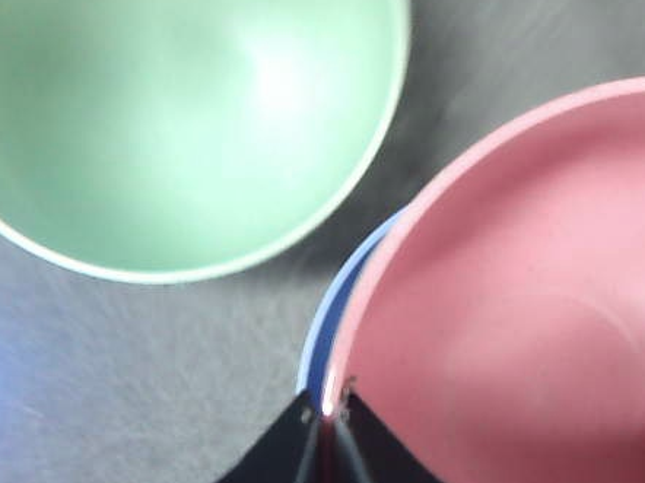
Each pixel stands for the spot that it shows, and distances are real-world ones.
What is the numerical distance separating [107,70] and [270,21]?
0.068 metres

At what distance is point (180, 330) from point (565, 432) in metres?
0.151

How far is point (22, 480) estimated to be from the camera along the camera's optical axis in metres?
0.253

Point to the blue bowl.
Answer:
(318, 334)

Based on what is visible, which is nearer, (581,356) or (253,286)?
(581,356)

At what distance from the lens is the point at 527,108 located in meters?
0.276

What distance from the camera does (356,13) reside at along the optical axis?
234 millimetres

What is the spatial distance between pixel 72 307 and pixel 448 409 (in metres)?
0.161

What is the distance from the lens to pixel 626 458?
16.9 cm

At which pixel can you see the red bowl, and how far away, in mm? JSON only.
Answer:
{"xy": [578, 327], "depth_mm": 174}

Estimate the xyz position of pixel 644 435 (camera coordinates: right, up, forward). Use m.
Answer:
(0.085, -0.051, 0.171)

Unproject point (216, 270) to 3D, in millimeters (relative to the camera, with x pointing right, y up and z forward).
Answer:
(-31, -9, 195)

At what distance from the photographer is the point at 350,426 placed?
0.362ft

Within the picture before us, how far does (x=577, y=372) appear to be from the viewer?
0.173 meters

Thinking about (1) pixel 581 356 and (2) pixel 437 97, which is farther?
(2) pixel 437 97

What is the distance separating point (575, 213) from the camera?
163 mm

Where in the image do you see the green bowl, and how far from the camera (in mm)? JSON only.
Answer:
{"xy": [148, 94], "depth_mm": 268}

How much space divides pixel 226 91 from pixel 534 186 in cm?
15.3

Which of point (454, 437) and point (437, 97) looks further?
point (437, 97)

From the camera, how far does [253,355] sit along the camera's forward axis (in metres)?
0.262
